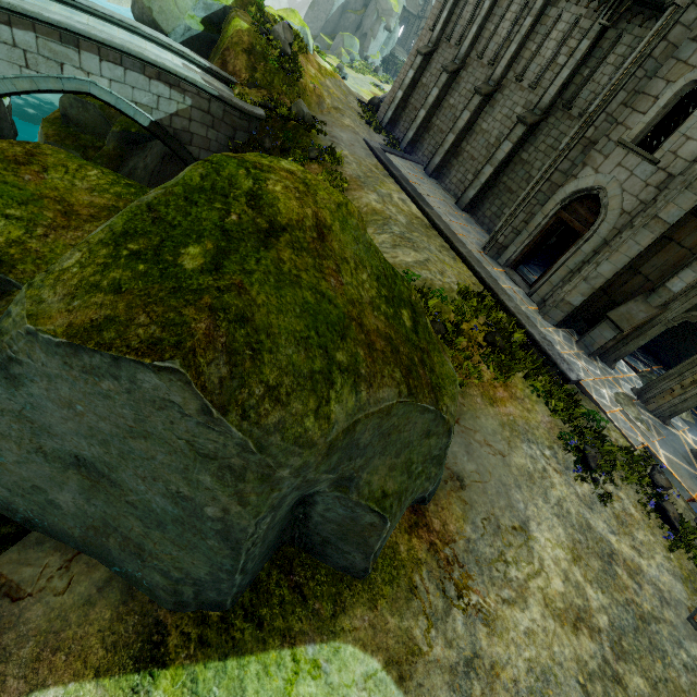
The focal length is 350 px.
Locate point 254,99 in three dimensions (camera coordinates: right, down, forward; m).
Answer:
(-4.19, -11.07, 15.51)

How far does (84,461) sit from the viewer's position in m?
3.25

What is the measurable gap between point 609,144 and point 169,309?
566 inches

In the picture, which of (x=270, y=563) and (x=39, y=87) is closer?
(x=270, y=563)

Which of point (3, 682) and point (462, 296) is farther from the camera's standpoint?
point (462, 296)

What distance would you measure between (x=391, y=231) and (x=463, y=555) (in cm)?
1019

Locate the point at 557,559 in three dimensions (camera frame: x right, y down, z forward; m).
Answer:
(3.74, 3.78, 6.25)

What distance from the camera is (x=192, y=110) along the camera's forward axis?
1364 centimetres

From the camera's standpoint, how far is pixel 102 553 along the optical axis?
11.9 ft

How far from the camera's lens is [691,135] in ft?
31.4

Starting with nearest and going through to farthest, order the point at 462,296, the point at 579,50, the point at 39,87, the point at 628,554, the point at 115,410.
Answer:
1. the point at 115,410
2. the point at 628,554
3. the point at 462,296
4. the point at 39,87
5. the point at 579,50

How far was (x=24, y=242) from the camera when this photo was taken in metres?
3.73

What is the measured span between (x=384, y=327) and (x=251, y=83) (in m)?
17.4

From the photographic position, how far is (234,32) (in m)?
16.4

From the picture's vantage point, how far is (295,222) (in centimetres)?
351

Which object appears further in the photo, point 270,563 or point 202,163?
point 270,563

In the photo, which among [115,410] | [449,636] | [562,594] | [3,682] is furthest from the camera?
[562,594]

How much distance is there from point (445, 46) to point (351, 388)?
24.4 m

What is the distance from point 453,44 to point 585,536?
2385 cm

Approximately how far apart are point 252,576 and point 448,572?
9.88 feet

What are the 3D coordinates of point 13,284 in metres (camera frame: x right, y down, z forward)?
(-3.32, -0.63, 3.45)

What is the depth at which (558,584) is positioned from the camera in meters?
5.91

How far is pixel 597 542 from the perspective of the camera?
22.7 ft
